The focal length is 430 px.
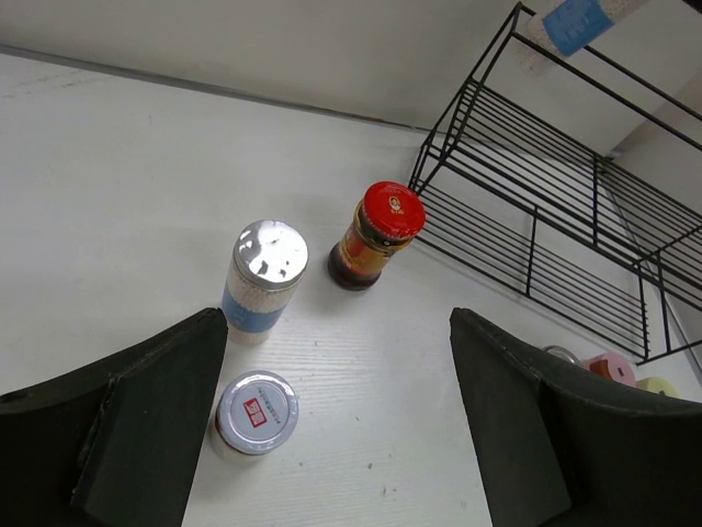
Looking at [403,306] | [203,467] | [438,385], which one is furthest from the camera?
[403,306]

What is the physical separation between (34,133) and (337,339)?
40.1 cm

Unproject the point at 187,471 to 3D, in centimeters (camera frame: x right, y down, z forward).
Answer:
(-4.4, 5.3, 11.2)

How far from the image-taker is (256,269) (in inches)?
12.46

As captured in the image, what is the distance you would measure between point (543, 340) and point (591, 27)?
0.37 m

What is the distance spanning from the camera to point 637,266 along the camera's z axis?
75.0 cm

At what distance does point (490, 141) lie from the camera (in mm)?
731

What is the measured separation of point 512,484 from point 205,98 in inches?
23.95

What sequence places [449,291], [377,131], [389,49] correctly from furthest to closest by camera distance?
[377,131] > [389,49] > [449,291]

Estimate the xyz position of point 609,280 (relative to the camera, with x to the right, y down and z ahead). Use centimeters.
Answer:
(41.7, 1.7, 69.4)

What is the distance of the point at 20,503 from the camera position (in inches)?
2.31

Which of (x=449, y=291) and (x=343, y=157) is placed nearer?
(x=449, y=291)

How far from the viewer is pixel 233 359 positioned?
422 mm

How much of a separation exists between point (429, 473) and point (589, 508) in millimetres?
405

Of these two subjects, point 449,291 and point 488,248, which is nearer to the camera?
point 449,291

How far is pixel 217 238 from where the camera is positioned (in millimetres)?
481

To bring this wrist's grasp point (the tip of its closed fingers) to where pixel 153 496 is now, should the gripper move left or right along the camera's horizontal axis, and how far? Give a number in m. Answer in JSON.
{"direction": "left", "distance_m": 0.038}

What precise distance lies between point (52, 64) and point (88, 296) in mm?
322

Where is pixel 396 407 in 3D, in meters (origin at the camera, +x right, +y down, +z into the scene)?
(0.046, 0.148, 0.459)

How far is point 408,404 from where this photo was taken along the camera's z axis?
46.6 cm

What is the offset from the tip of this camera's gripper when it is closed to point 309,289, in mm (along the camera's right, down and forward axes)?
(-45, 6, 342)

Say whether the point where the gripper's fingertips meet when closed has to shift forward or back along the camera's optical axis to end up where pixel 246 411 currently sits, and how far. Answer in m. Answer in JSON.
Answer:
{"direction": "forward", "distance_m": 0.165}

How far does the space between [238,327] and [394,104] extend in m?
0.47

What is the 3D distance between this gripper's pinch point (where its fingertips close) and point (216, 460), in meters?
0.29

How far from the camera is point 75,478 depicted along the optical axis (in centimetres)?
6.6

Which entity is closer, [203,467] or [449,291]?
[203,467]

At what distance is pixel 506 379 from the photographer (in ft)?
0.33
